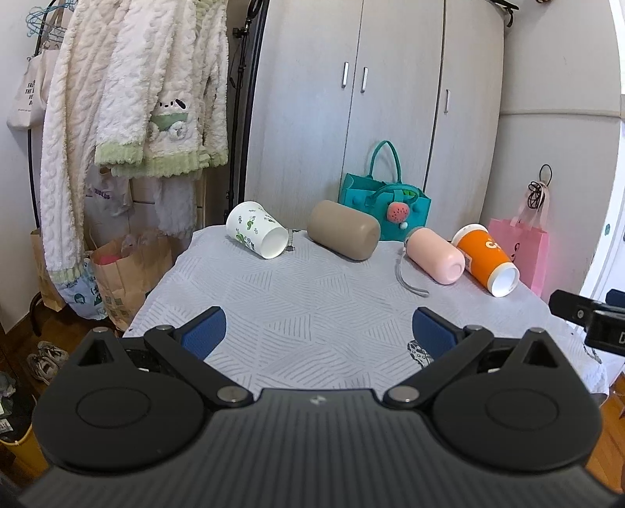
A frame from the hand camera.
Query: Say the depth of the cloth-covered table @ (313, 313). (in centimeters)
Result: 31.4 cm.
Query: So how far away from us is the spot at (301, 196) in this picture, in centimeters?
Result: The spot at (301, 196) sits about 105.1 cm away.
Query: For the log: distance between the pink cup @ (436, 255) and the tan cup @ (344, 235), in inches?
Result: That's roughly 5.7 in.
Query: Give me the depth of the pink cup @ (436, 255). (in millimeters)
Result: Depth: 419 mm.
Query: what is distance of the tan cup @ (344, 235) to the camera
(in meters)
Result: Estimated at 0.449 m.
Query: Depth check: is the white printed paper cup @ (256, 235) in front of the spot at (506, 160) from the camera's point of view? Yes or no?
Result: Yes
